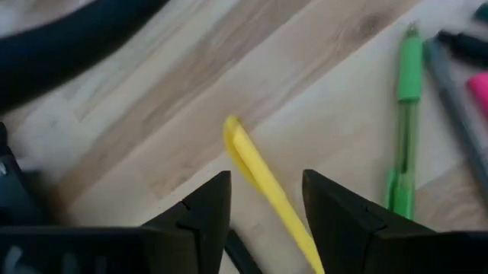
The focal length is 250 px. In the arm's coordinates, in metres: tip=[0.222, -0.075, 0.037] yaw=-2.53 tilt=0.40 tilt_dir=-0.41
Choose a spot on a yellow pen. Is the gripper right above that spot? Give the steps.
Yellow pen: pixel (266, 186)
Where the gripper would land: (279, 167)
Gap right in the image ~ -0.008 m
Gap up in the image ~ -0.011 m
Image right, in the arm's axes = (cos(yaw), sin(yaw)) = (cos(-2.53), sin(-2.53)) = (-0.819, -0.574)
Image up, in the arm's axes = (-sin(yaw), cos(yaw)) = (0.574, -0.819)
Move = gap right * image right + gap up * image up = -0.008 * (-0.819, -0.574) + (-0.011) * (0.574, -0.819) = (0.000, 0.014) m
New position = tip + move = (0.222, -0.075) + (0.000, 0.014) = (0.222, -0.061) m
Length of the move = sqrt(0.000**2 + 0.014**2) = 0.014 m
Lined up (within 0.02 m)? 0.014 < 0.02, so yes
